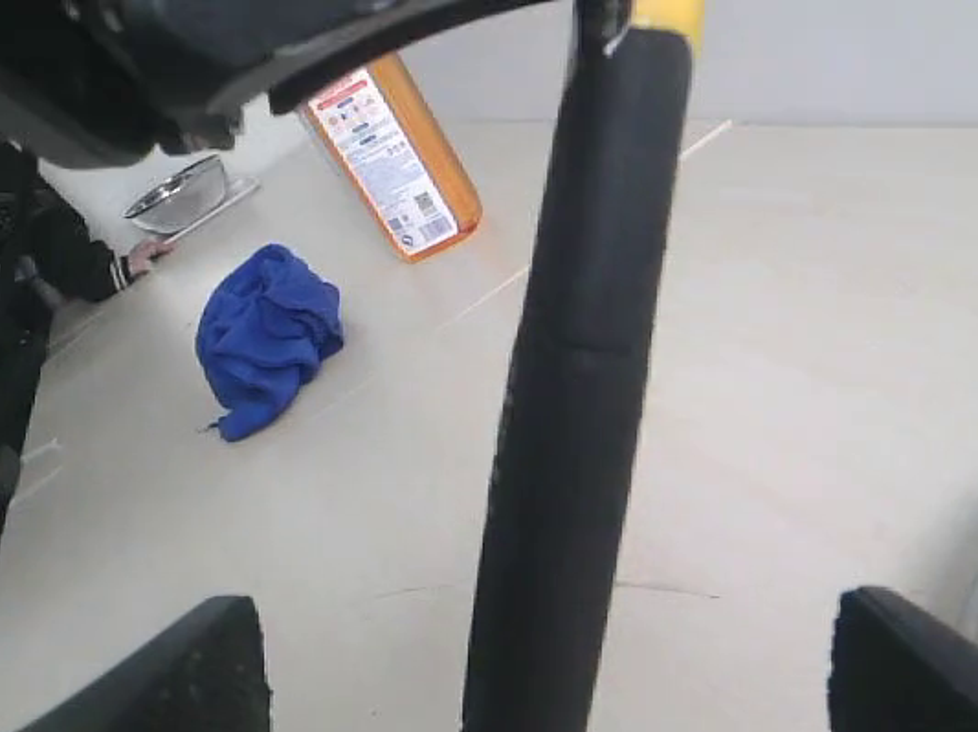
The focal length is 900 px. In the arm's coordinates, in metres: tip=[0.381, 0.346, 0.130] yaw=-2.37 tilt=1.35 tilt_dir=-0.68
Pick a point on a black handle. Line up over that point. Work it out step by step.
Black handle: pixel (562, 477)
Going straight down, the gripper lands at: (551, 659)
Gap right in the image ≈ 0.012 m
Gap up in the image ≈ 0.008 m
Image right, in the arm's axes = (cos(yaw), sin(yaw)) = (cos(-2.37), sin(-2.37)) = (-0.717, -0.697)
Image up, in the arm's axes = (-sin(yaw), cos(yaw)) = (0.697, -0.717)
Move = gap right · image right + gap up · image up = 0.012 · (-0.717, -0.697) + 0.008 · (0.697, -0.717) = (-0.003, -0.014) m
New position = tip + move = (0.381, 0.346) + (-0.003, -0.014) = (0.378, 0.332) m
Distance to move = √((-0.003)² + (-0.014)²) = 0.014 m
Lined up to begin with (within 0.02 m)? 0.014 < 0.02, so yes
